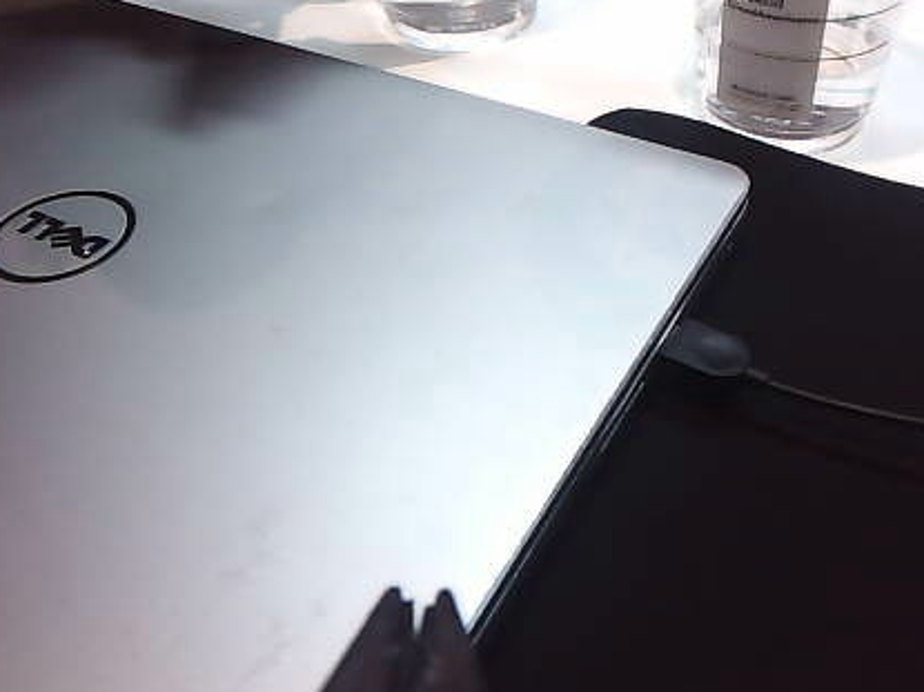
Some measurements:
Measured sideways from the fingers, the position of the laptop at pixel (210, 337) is 2.7in left.
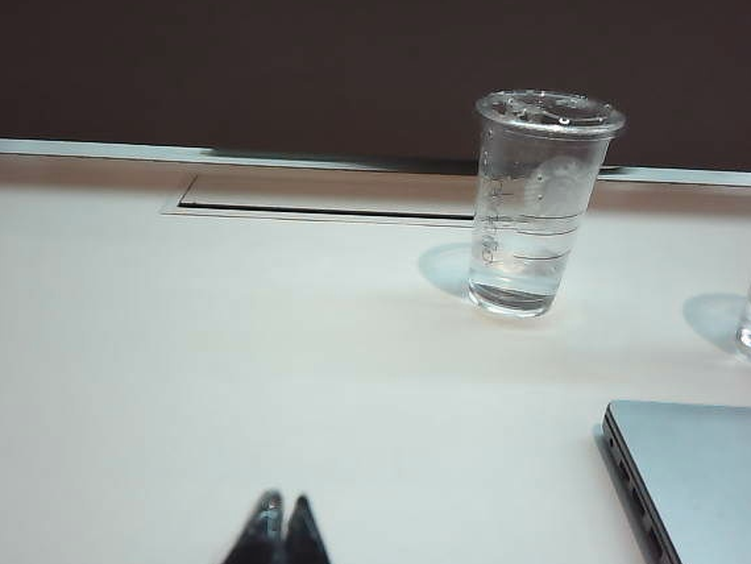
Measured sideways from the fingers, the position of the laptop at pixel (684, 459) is 6.9in right.
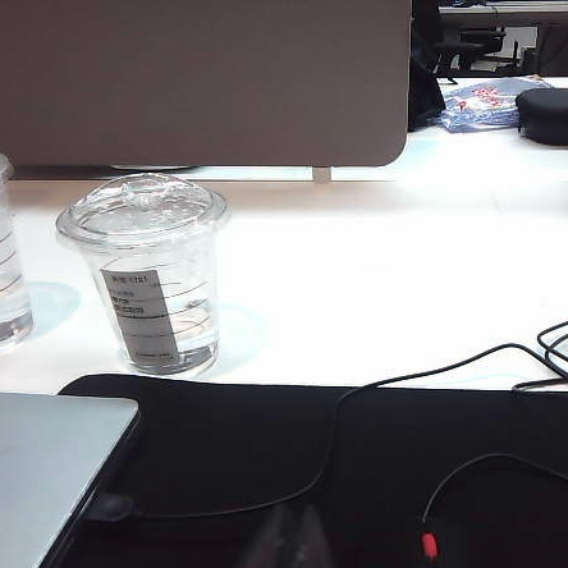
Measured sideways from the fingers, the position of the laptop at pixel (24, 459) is 5.9in left.
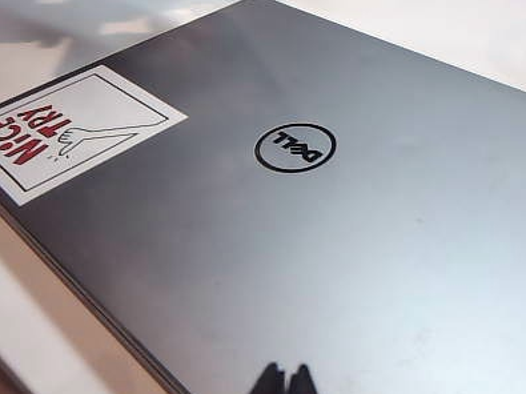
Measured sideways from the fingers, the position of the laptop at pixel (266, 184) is 1.2in left.
